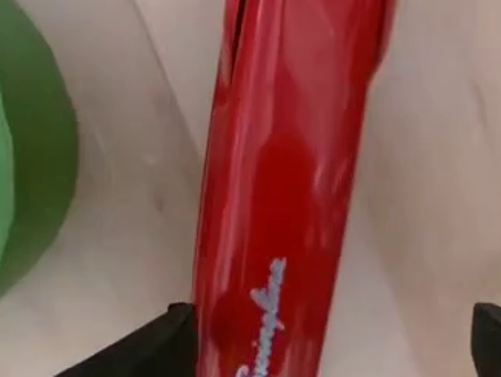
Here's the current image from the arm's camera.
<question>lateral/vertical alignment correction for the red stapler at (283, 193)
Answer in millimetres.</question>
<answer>left 13 millimetres, up 28 millimetres</answer>
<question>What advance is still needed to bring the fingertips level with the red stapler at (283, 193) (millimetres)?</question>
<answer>around 13 millimetres</answer>
